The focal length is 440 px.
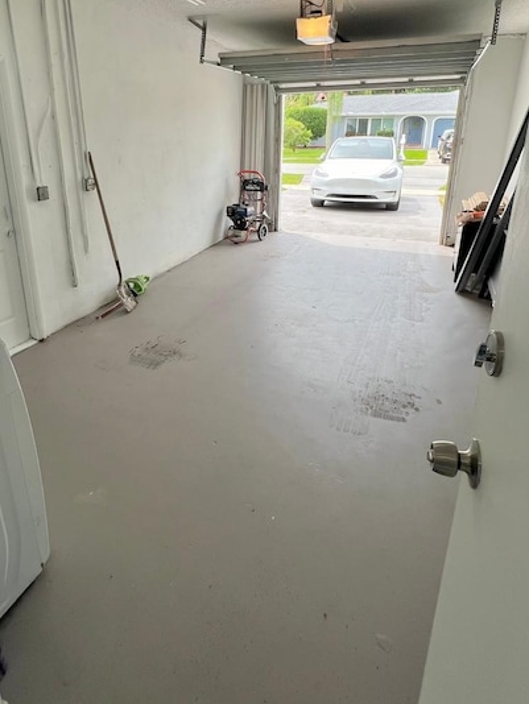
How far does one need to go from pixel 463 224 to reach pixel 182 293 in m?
2.93

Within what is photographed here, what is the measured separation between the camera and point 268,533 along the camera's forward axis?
76.5 inches

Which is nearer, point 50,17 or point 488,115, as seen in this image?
point 50,17

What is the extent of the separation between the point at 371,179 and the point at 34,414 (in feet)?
24.1

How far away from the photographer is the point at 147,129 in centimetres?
403

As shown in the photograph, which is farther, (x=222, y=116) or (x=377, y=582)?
(x=222, y=116)

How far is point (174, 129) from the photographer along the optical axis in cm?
450

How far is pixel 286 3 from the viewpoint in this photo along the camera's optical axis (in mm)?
3455

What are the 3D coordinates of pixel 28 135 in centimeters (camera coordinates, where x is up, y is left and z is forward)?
(154, 167, 273)

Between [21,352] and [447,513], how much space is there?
9.34ft

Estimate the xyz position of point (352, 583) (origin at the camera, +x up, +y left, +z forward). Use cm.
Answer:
(-80, -30, 178)

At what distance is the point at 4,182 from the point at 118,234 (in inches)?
52.8

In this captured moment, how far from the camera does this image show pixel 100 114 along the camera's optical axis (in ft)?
11.0

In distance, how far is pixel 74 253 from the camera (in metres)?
3.40

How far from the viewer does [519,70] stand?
16.2 ft

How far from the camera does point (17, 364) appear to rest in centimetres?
298

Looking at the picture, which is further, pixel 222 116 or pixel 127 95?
pixel 222 116

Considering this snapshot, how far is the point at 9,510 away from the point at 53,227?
7.88 feet

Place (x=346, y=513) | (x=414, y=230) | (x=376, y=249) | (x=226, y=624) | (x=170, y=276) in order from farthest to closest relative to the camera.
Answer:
(x=414, y=230), (x=376, y=249), (x=170, y=276), (x=346, y=513), (x=226, y=624)

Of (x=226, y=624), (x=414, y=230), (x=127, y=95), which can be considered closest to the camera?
(x=226, y=624)

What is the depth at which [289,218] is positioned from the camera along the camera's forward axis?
7806mm

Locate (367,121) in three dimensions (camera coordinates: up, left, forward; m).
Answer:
(9.42, -4.14, 16.85)

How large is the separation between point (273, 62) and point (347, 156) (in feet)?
14.5
